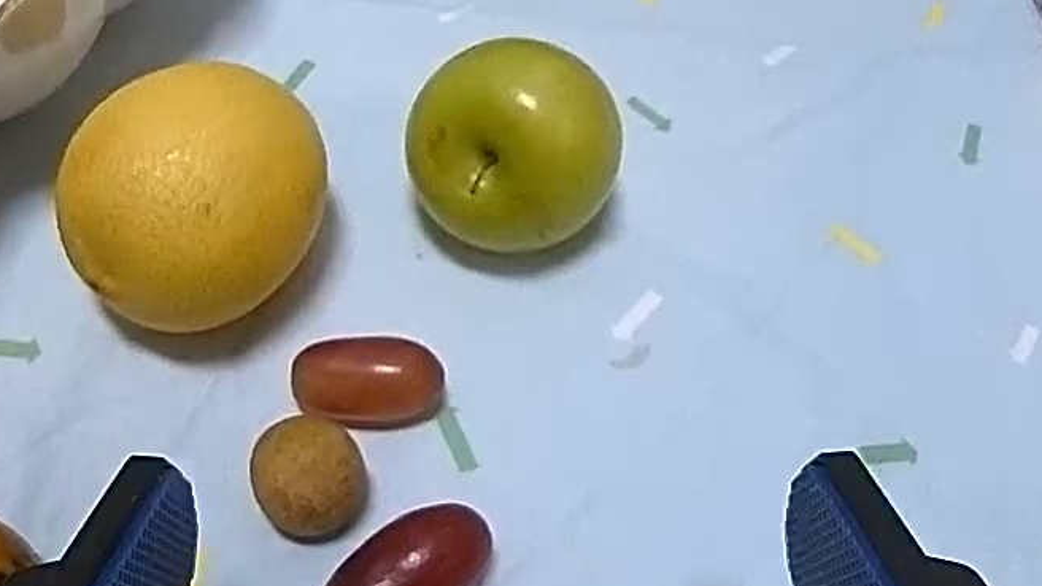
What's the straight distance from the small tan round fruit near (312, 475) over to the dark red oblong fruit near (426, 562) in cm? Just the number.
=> 2.6
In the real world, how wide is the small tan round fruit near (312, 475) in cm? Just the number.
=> 2.0
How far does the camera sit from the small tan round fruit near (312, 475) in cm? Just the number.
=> 16.8
